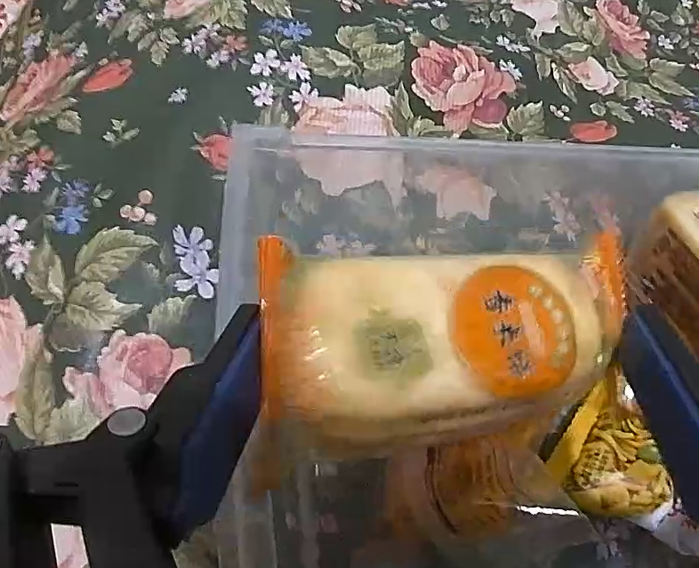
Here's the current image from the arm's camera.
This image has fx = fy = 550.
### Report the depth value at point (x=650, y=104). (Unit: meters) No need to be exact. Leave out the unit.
0.28

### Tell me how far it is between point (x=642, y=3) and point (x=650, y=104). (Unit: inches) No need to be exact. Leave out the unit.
5

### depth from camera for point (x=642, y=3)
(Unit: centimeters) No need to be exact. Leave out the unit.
34

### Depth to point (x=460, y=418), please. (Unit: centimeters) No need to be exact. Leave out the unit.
10

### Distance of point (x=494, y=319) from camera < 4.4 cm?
nope

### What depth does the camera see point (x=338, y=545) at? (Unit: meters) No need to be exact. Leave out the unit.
0.17

